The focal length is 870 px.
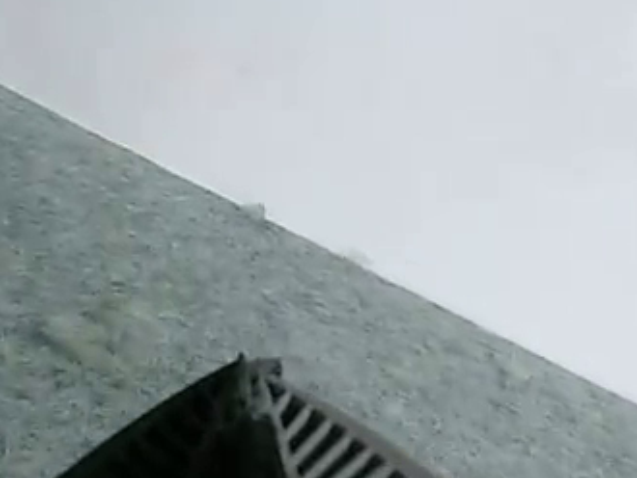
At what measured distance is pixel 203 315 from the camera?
377 mm

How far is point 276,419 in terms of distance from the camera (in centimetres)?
11.7

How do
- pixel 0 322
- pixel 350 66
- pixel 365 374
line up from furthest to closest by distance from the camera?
pixel 350 66 → pixel 365 374 → pixel 0 322

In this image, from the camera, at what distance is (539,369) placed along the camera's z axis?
48.4 centimetres

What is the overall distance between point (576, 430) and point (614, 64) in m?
0.183

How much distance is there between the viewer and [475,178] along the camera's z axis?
46.2 cm

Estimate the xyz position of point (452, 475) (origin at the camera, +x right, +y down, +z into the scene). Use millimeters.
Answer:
(56, 100, 367)

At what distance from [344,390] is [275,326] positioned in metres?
0.044

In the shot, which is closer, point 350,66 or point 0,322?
point 0,322

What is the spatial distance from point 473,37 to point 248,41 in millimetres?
111

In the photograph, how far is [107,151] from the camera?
1.489 ft

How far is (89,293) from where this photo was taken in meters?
0.350

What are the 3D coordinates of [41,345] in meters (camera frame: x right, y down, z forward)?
(-0.101, 0.039, 0.313)

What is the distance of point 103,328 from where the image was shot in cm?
33.8

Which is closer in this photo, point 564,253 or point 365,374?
point 365,374

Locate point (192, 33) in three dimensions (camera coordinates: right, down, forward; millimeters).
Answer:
(-64, -104, 442)

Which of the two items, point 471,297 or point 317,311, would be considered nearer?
point 317,311

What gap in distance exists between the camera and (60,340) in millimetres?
320

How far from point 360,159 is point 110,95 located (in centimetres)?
13.6

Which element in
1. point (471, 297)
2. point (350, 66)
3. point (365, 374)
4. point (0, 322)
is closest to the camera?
point (0, 322)

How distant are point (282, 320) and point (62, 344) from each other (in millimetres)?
114

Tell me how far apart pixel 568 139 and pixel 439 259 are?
3.63 inches

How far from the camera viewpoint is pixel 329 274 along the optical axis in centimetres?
46.0
